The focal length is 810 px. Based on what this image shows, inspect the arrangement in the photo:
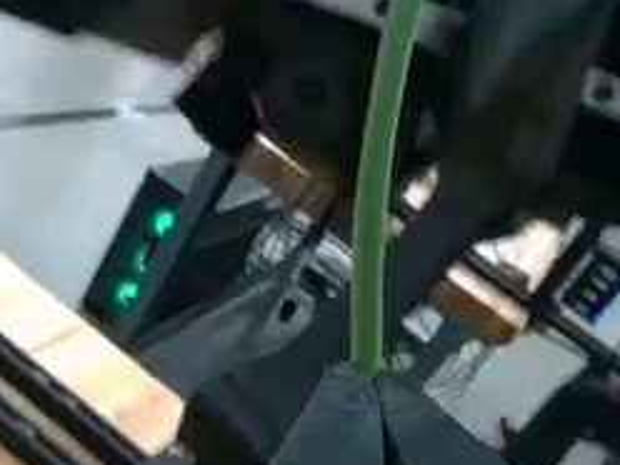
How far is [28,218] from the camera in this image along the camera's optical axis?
8.829 ft

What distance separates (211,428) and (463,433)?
0.468 metres

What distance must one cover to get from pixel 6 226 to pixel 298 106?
8.344 ft

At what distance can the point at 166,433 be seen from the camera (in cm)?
71.0

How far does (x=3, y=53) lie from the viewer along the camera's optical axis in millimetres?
3806

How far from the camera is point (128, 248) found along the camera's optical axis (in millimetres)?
2188

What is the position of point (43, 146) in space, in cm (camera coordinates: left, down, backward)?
(105.0, -33.7, -320.3)

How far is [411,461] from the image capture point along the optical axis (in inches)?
3.14

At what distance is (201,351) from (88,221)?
92.3 cm

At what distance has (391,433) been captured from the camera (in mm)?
86

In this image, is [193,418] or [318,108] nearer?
[318,108]

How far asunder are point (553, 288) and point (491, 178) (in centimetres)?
157.1

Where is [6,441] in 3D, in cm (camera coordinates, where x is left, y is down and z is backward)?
(23.0, 15.8, -60.3)

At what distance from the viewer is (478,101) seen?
181 mm

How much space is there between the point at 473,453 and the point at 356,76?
0.149 m

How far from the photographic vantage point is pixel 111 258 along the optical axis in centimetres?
220.0

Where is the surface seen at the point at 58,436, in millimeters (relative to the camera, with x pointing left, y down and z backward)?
(198, 161, -628)

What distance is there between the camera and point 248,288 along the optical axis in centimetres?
256.6

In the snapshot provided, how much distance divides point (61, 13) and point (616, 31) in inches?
5.59
